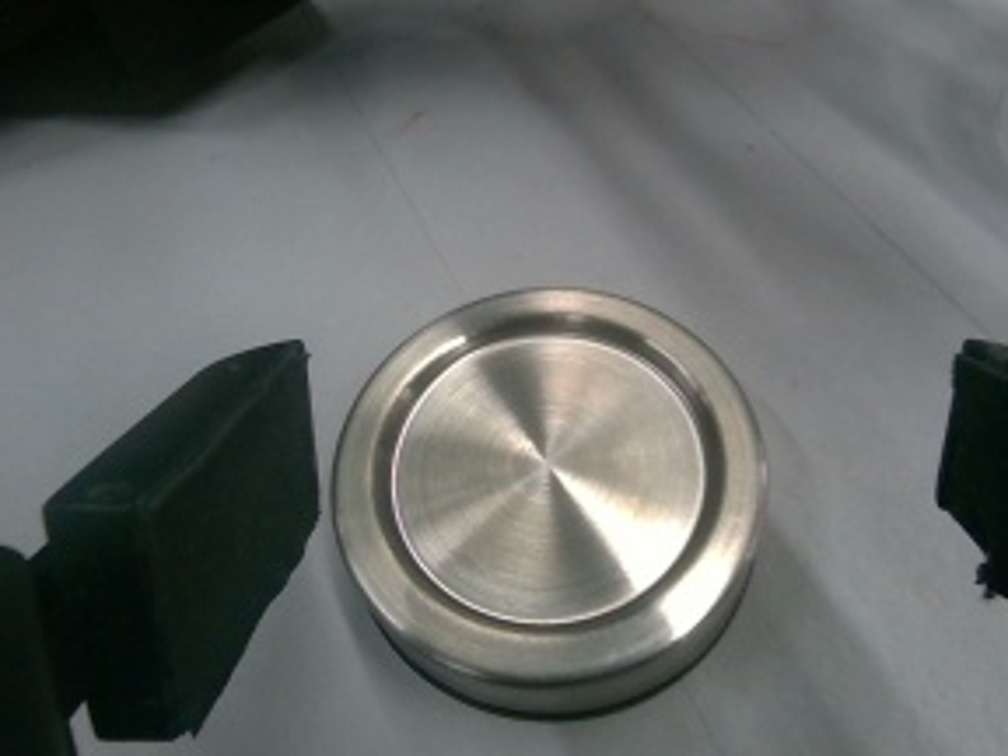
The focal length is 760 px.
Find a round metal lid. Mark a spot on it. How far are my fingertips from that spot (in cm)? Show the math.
Where the fingertips would meet: at (619, 379), depth: about 11.2 cm
Round metal lid: at (551, 467), depth: about 12.5 cm
Ahead = object depth - fingertip depth = 12.5 - 11.2 = 1.3 cm
Right of the fingertips: about -1.0 cm
Down from the fingertips: about 1.5 cm
Distance = sqrt(ahead^2 + right^2 + down^2) = sqrt(1.3^2 + (-1.0)^2 + 1.5^2) = 2.2 cm
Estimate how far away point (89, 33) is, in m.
0.216
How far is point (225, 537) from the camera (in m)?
0.074
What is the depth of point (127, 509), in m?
0.061
